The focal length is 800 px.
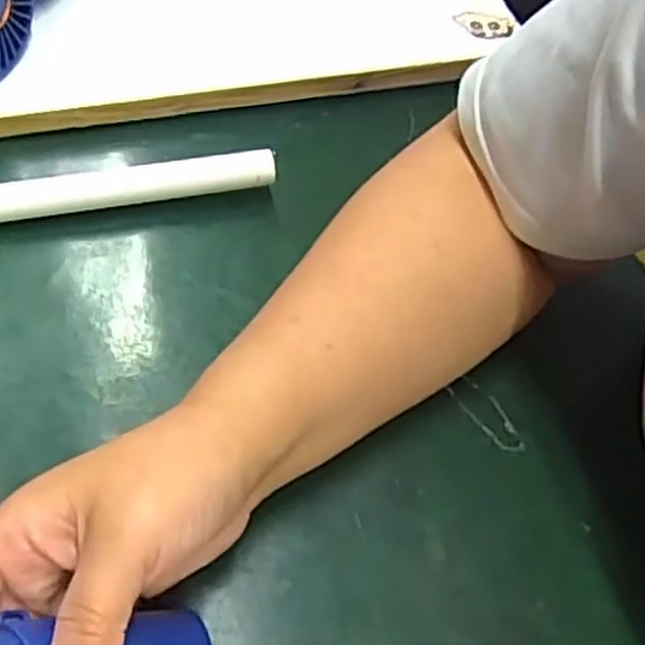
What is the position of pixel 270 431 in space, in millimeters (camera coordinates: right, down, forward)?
(-21, 40, 303)

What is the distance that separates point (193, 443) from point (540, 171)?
0.178 m

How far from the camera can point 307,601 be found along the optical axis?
0.341 metres

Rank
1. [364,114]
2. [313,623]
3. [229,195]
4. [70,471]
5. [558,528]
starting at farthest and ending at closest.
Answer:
1. [364,114]
2. [229,195]
3. [558,528]
4. [313,623]
5. [70,471]

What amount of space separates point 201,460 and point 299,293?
0.302 ft

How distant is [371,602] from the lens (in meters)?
0.346

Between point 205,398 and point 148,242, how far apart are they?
0.447ft

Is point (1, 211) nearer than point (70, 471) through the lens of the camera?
No

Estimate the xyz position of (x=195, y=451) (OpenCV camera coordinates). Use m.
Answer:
(-0.045, 0.044, 0.280)

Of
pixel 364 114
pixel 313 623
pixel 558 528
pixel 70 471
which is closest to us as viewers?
pixel 70 471

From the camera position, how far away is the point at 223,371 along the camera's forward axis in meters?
0.315

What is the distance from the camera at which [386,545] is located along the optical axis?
1.178 feet

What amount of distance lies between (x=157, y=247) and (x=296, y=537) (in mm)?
161

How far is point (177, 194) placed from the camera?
1.387 feet

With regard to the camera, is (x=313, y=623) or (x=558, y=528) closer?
(x=313, y=623)

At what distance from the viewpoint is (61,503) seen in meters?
0.262

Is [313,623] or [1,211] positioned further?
[1,211]

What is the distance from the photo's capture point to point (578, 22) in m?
0.302

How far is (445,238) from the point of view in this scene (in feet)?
1.168

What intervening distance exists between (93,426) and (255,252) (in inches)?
5.23

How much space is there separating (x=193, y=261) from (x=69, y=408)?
10.4 cm

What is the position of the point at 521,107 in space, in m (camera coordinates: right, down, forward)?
(0.081, -0.090, 0.336)

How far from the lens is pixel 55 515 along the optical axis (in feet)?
0.855
